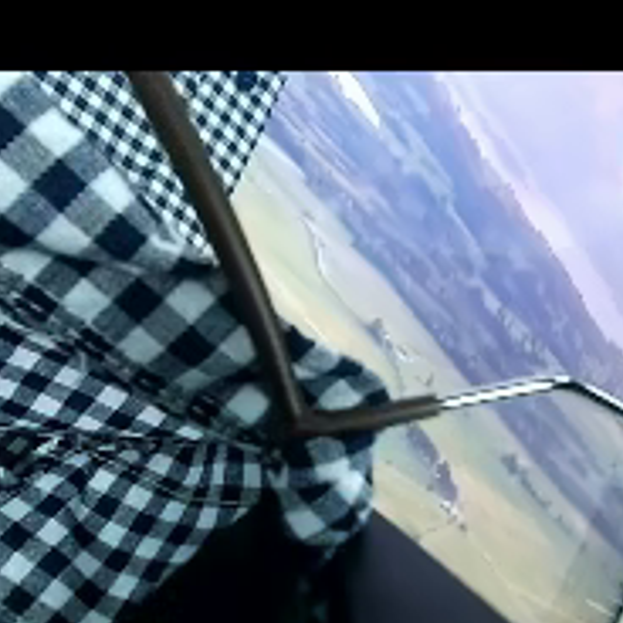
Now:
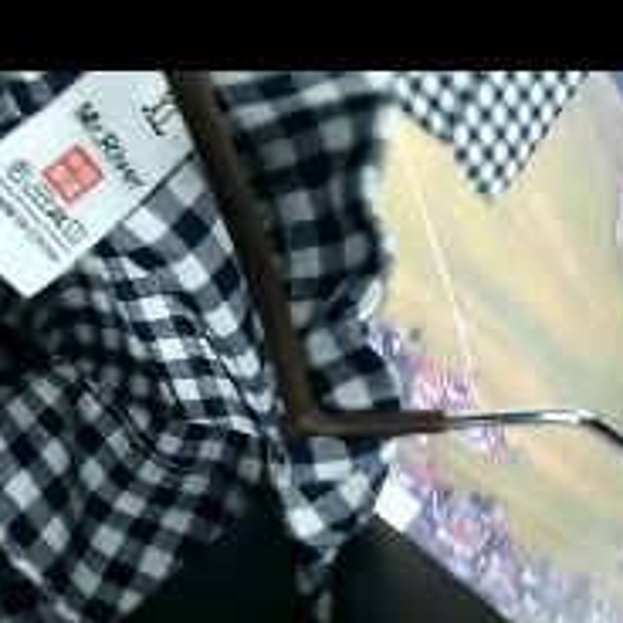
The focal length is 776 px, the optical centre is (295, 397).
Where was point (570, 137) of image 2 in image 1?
[253, 191]
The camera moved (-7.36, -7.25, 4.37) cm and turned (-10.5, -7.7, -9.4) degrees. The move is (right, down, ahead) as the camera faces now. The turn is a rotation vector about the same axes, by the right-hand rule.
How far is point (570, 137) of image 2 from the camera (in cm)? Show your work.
In image 1: (253, 191)
Lens distortion: small
Without the rotation = (253, 191) rotated by (10.5, 7.7, 9.4) degrees = (407, 32)
Shift in x = 407 - 570 = -163 px
Pixels from centre = 407 - 295 = 112 px
Depth = (focal length × move right - pixels from centre × move ahead) / shift = (776 × (-7.36) - 112 × 4.37) / (-163) = (-5711.36 - 489.44) / (-163) = -6200.8 / (-163) = 38.0 cm
